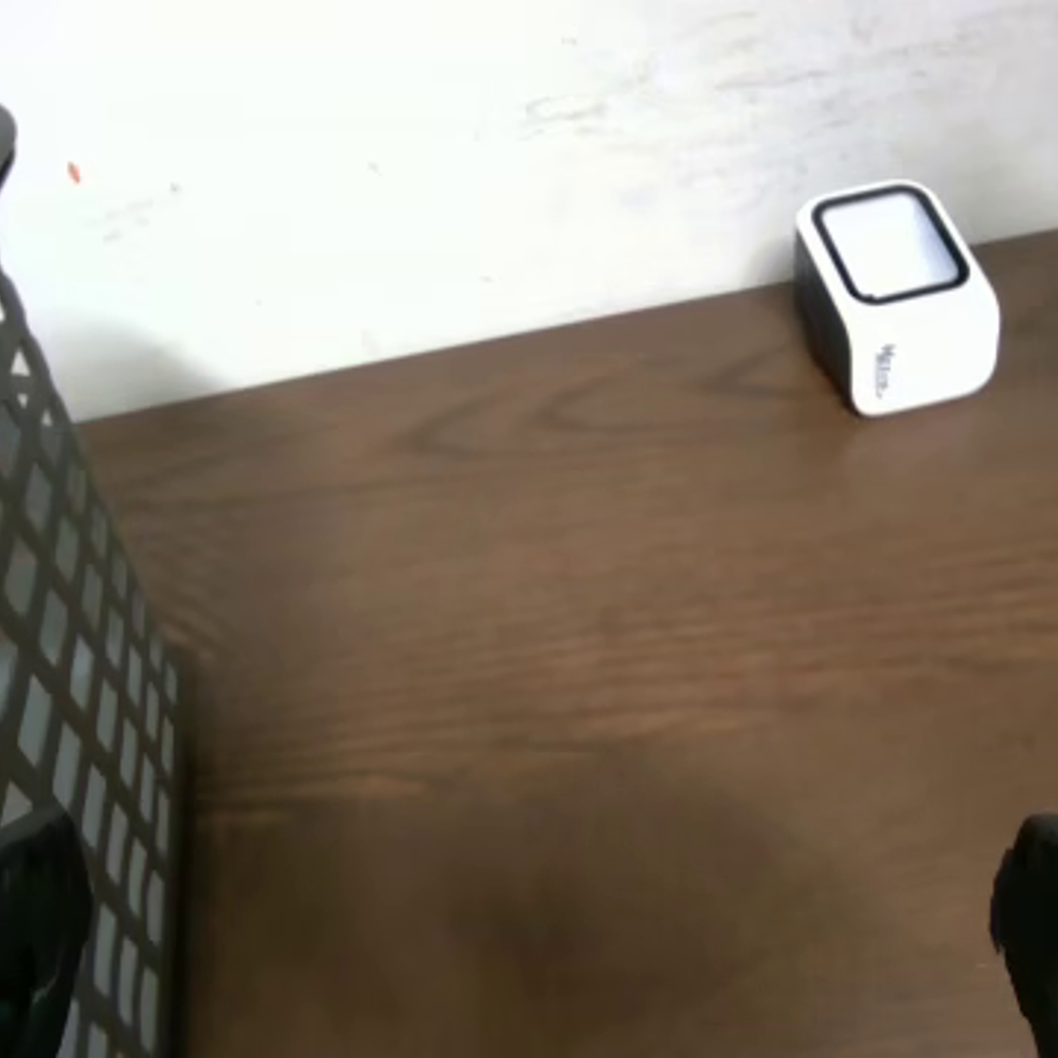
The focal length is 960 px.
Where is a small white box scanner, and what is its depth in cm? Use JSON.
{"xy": [894, 295], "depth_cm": 53.5}
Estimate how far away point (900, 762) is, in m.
0.40
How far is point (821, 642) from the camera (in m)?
0.45
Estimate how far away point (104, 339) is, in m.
0.64
